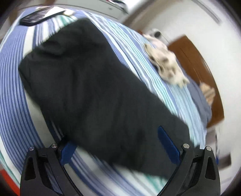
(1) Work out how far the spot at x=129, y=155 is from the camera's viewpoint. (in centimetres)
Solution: 11.6
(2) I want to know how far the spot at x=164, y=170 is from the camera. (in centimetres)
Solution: 12.3
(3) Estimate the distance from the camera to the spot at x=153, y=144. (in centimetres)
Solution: 13.5
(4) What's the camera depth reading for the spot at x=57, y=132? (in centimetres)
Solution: 8.0
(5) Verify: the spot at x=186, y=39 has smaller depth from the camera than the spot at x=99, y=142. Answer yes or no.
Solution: No.
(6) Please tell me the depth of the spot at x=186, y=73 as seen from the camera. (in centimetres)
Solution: 122.0
